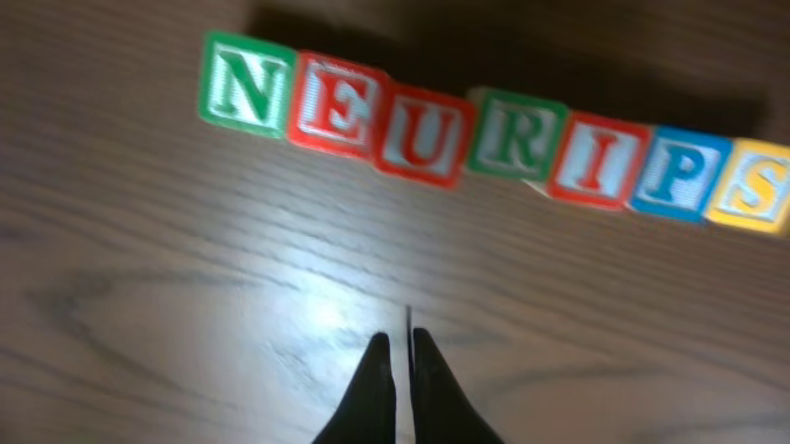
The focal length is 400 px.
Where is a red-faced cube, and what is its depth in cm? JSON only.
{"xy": [421, 149], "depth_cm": 13.6}
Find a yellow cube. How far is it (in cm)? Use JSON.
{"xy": [749, 202], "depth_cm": 14.3}
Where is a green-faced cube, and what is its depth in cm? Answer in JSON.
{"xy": [248, 65], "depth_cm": 12.8}
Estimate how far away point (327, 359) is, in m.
0.197
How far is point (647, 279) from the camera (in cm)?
18.5
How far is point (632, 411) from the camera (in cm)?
20.8
